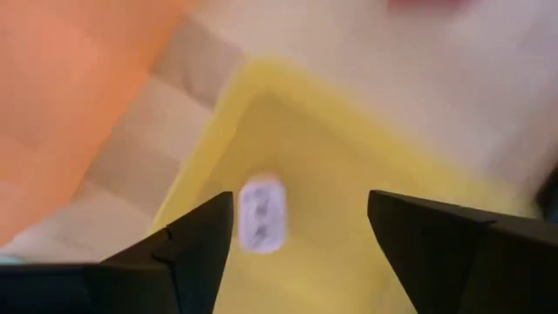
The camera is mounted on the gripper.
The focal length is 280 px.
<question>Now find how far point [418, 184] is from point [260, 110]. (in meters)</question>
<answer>0.136 m</answer>
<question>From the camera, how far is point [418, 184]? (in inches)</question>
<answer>8.7 in</answer>
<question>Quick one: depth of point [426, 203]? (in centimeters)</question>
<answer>8.3 cm</answer>
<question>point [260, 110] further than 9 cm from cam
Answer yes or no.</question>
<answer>Yes</answer>
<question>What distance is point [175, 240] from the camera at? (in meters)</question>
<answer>0.067 m</answer>
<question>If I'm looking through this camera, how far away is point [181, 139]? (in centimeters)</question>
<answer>21.0 cm</answer>
